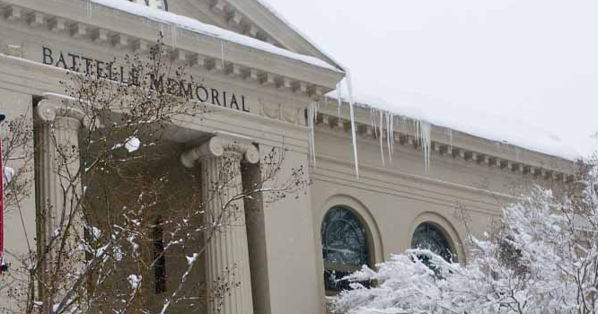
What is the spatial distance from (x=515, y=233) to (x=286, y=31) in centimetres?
703

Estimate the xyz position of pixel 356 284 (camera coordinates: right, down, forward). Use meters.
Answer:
(1.24, 2.75, 25.60)

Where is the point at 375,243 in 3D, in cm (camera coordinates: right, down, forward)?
(192, 217, 2991)

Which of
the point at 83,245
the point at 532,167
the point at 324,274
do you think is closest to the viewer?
the point at 83,245

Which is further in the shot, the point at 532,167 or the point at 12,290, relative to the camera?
the point at 532,167

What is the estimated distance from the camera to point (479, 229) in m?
32.4

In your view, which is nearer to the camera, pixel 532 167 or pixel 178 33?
pixel 178 33

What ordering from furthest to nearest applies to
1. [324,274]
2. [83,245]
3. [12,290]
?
[324,274] > [12,290] > [83,245]

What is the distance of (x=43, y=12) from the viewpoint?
71.8 feet

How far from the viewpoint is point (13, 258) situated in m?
20.1

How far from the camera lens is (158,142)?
2456cm

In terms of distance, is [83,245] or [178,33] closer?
[83,245]

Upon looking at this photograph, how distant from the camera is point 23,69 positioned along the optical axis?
71.5 feet

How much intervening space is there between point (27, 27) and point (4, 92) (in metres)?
1.45

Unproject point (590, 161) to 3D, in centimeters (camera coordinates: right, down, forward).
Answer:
(653, 9, 2686)

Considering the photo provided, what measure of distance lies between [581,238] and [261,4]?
9413 millimetres

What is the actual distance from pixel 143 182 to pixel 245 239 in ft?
28.7

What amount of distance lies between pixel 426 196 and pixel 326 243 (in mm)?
3924

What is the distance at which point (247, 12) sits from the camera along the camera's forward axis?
1022 inches

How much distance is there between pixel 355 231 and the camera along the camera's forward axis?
97.6ft

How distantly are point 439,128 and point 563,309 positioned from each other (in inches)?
331

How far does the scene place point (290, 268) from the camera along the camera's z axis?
2540 centimetres

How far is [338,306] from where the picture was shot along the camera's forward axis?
1022 inches
